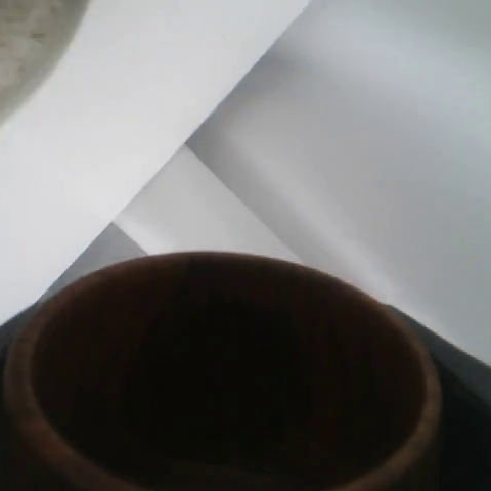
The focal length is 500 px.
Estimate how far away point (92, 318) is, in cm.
10.9
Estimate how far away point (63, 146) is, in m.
0.272
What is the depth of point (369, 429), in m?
0.104
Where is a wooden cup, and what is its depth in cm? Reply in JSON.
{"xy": [216, 380], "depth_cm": 12.5}
